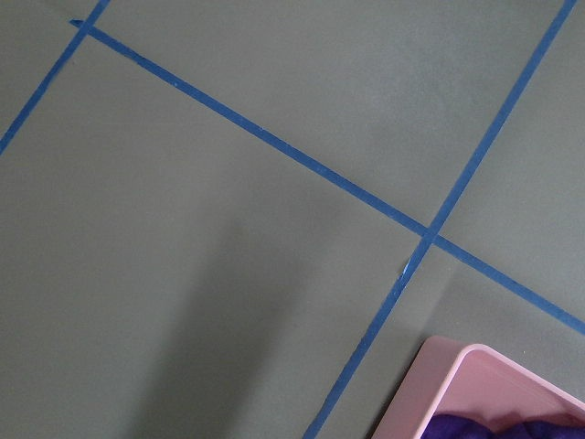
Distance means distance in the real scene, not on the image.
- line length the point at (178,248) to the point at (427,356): 24.4 centimetres
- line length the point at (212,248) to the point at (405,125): 22.1 centimetres
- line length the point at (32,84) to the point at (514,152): 48.1 centimetres
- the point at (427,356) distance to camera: 35.6 centimetres
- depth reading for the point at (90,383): 39.0 centimetres
